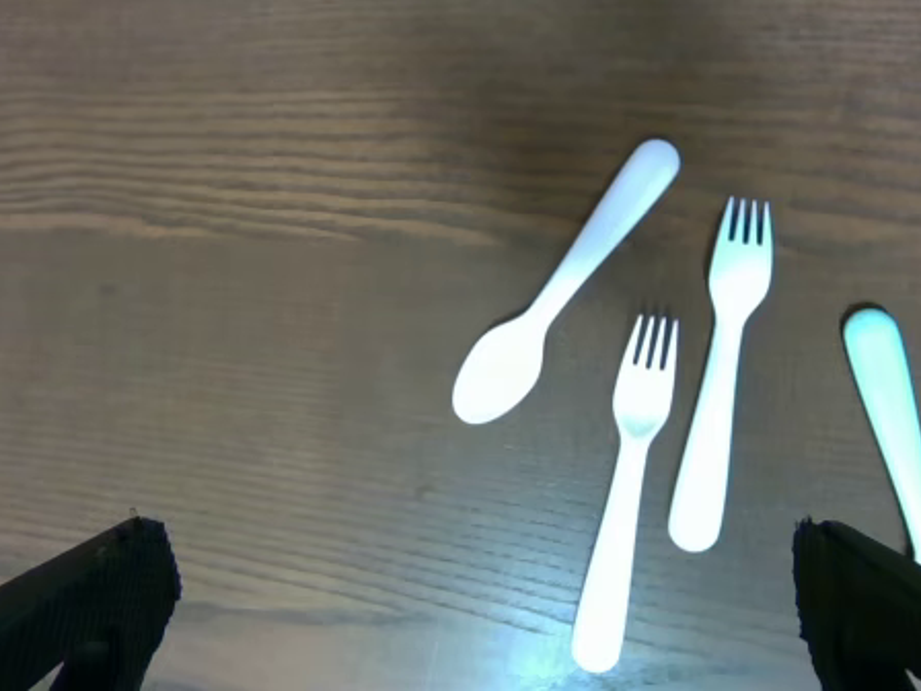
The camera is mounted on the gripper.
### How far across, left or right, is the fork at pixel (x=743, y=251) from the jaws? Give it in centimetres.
12.1 cm to the right

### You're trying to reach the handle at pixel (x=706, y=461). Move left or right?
right

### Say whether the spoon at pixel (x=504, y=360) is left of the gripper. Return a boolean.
false

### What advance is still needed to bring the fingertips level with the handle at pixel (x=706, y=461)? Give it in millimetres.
around 169 mm

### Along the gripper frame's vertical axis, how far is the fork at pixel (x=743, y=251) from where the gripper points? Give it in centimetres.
3.1 cm down

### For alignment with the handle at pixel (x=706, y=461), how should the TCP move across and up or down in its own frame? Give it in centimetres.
10.4 cm to the right, then 11.5 cm down

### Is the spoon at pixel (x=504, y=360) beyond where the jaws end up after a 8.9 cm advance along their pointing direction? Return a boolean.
true

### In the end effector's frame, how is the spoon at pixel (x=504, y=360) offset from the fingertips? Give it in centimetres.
1.4 cm to the right, then 8.4 cm down, then 20.6 cm forward

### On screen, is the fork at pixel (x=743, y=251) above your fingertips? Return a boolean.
true

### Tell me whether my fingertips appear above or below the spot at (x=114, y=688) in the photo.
above

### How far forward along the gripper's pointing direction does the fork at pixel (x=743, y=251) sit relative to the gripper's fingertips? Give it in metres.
around 0.212 m

